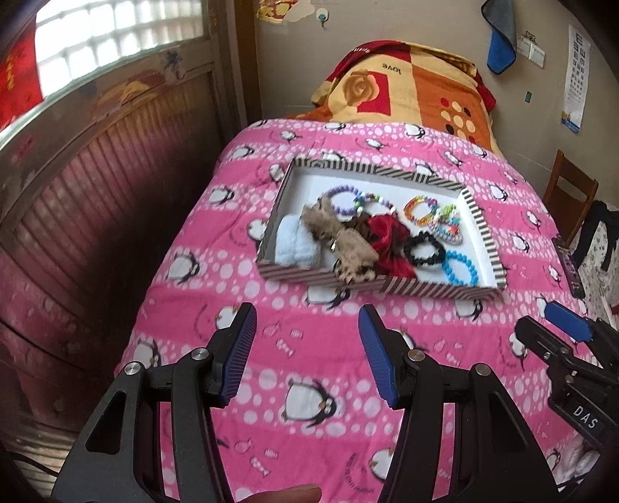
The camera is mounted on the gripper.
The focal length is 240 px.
Q1. camera to the point at (249, 72) distance pls
In cm, please. Answer in JSON.
A1. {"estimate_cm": 59.8}

Q2. Between the point at (389, 300) and the point at (310, 353), which is at greater depth? Answer in JSON.
A2. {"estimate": "point at (389, 300)"}

Q3. in the picture how much farther away the point at (172, 103) is than the point at (305, 275)
In cm, please. Answer in JSON.
A3. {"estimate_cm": 11.2}

Q4. The point at (170, 351): how much farther than the point at (401, 393)? In cm, please. Answer in JSON.
A4. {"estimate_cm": 15.9}

Q5. What is the distance between the point at (310, 353) and the point at (172, 103), measured point to point? In cm, please. Answer in JSON.
A5. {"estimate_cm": 53.2}

